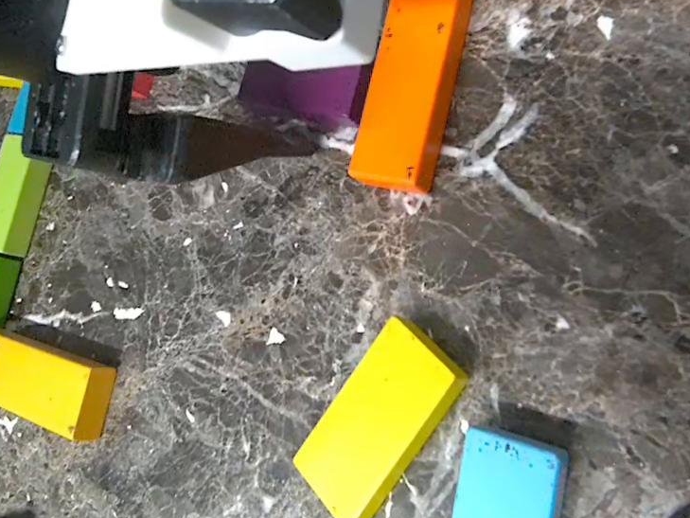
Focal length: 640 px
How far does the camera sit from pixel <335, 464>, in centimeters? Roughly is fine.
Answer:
22 cm
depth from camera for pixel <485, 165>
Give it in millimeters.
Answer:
226 mm
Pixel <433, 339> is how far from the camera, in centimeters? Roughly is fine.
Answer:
23 cm
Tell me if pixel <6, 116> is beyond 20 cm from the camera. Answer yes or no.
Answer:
yes
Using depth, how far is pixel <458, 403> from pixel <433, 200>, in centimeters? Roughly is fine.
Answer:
7 cm
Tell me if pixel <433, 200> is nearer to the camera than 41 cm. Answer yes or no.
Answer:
yes
